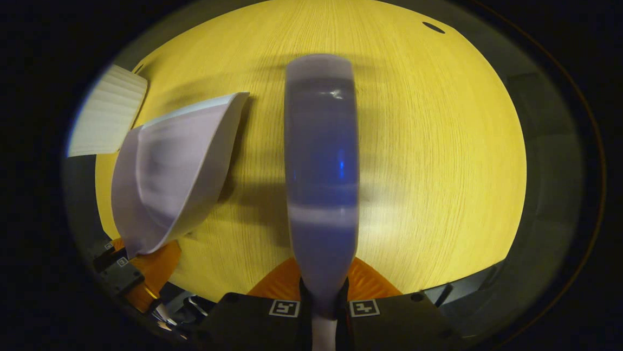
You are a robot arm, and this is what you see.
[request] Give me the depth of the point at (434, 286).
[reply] The point at (434, 286) sits about 139mm away.
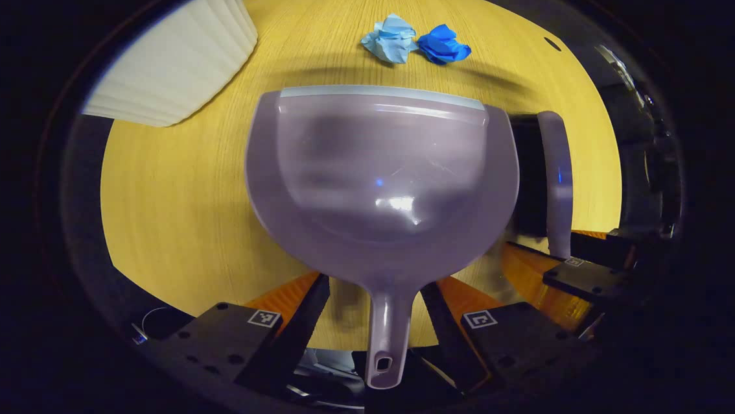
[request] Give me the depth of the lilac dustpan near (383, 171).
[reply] The lilac dustpan near (383, 171) sits about 153mm away.
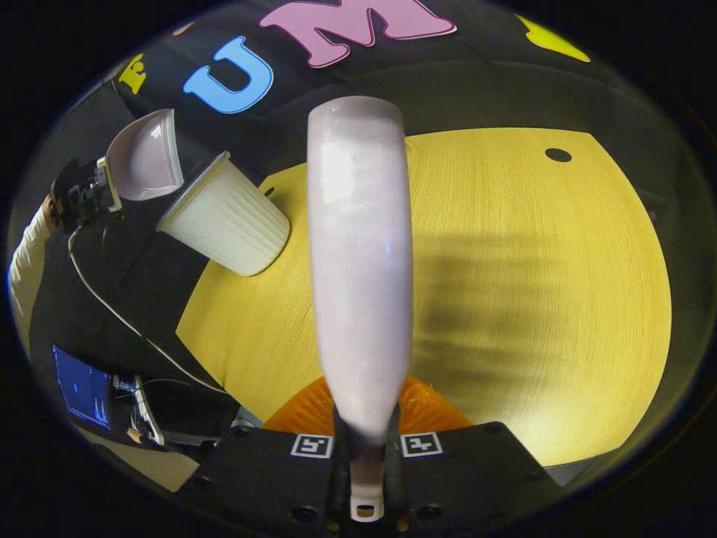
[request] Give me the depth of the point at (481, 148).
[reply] The point at (481, 148) sits about 356mm away.
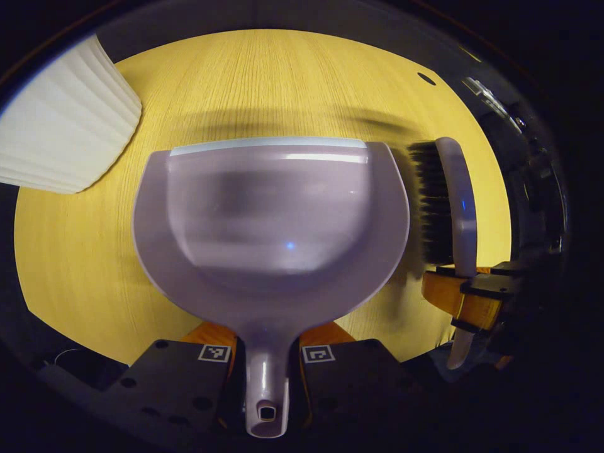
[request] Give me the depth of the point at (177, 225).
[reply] The point at (177, 225) sits about 135mm away.
